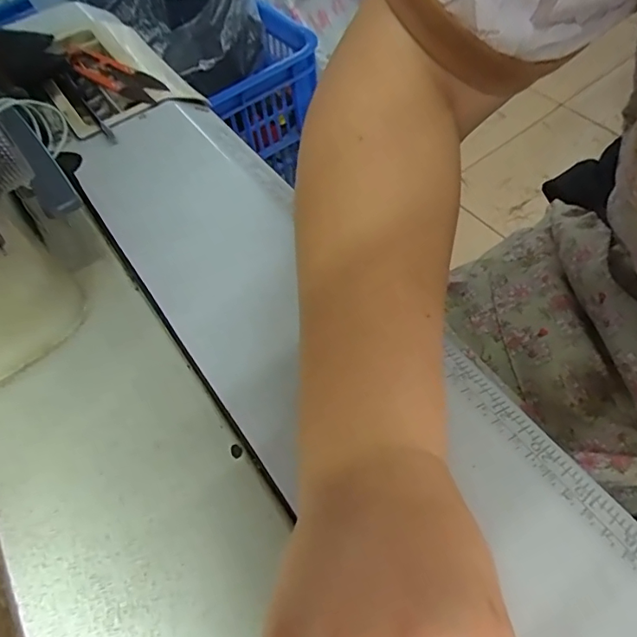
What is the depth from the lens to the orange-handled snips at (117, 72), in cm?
41.5
